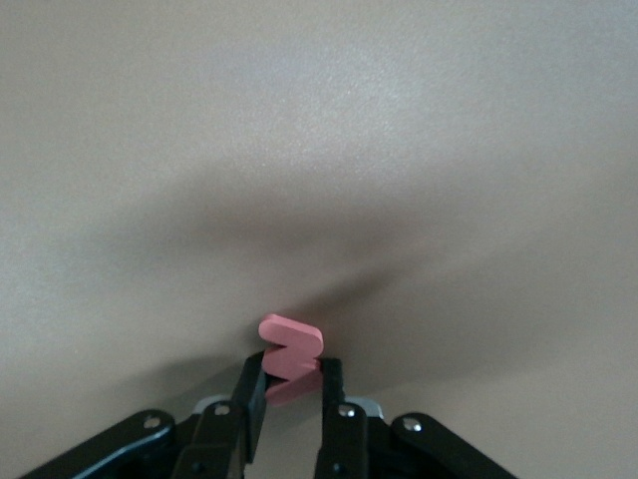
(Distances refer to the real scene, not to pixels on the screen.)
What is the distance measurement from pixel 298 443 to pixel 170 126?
138 millimetres

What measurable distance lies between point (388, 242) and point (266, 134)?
0.06 meters

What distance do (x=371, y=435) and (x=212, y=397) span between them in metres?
0.07

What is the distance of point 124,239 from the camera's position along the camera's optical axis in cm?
14.9

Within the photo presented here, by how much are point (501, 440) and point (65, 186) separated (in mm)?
204

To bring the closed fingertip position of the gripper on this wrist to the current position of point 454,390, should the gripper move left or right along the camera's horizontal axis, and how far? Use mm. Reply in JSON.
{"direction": "right", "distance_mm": 65}

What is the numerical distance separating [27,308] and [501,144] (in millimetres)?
197

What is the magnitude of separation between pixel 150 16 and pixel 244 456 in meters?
0.15

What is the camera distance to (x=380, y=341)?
6.11 inches

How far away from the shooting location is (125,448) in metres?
0.10

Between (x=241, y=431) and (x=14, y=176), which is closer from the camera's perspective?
(x=241, y=431)

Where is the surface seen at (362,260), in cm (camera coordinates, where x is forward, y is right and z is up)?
(15.1, 1.6, -0.8)

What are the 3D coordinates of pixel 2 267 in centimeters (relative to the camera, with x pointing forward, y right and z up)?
(15.1, -12.6, -1.1)

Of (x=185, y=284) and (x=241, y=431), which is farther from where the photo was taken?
(x=185, y=284)

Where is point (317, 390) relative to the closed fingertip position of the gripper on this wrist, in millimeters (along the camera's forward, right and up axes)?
(-6, 9, -2)

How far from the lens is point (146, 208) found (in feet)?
0.48

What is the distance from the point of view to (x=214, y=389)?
0.520ft

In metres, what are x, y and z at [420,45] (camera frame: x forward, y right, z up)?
(0.139, 0.036, 0.071)

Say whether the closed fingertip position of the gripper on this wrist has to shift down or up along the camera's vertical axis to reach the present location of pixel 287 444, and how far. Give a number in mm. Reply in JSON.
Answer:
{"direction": "down", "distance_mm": 26}

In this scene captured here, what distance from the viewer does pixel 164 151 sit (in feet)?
0.47

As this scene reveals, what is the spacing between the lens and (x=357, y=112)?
0.467ft

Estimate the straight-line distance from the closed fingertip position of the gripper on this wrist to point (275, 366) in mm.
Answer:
22

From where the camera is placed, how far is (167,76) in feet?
0.46

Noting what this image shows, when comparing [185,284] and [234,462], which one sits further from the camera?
[185,284]

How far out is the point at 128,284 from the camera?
15.2 centimetres
